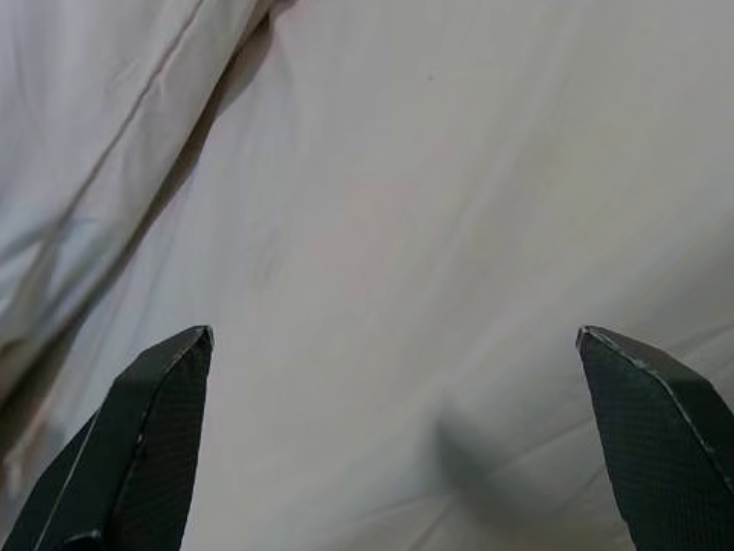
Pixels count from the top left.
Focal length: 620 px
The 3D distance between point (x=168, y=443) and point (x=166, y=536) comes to 0.012 m.
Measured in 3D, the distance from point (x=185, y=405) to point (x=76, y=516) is 0.026 m.
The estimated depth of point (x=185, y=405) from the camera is 0.090 m.
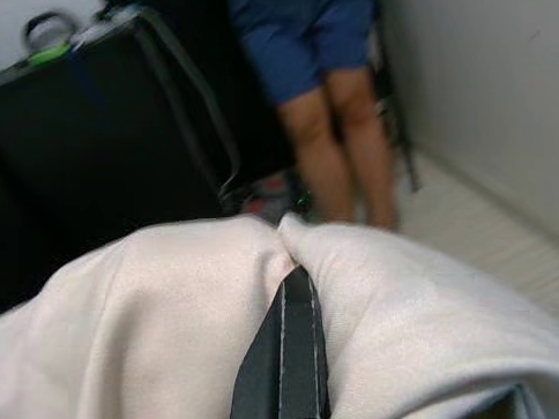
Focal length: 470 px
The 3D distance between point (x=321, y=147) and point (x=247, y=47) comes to 0.307 m.
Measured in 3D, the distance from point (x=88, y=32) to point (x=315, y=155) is 0.674 m.
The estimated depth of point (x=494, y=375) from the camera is 0.062 m.
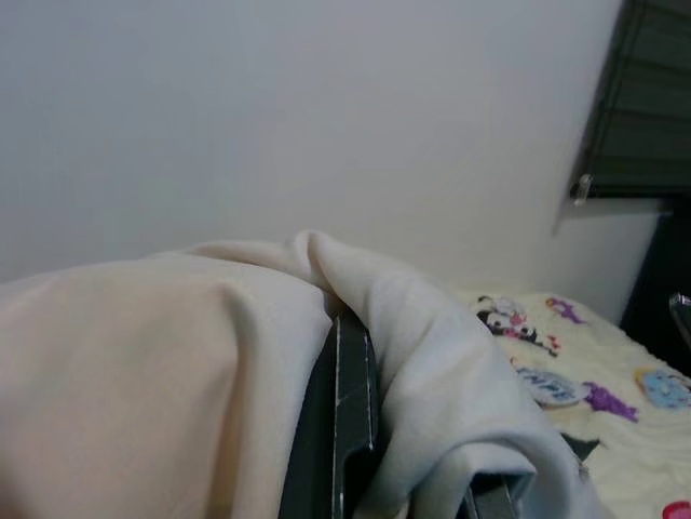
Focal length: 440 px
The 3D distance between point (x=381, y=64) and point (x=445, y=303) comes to 0.820 m.
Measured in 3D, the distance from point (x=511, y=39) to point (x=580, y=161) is 0.404 m.
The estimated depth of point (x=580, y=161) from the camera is 1.139 m.
